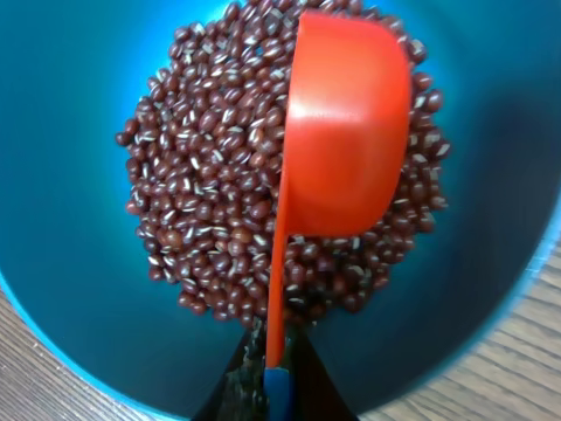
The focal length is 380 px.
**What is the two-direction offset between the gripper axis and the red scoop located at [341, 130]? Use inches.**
0.5 in right; 2.0 in up

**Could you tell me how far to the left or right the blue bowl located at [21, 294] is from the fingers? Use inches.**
3.1 in left

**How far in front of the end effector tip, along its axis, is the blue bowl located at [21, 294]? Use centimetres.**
1.8 cm

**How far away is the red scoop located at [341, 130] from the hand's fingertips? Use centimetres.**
5.5 cm

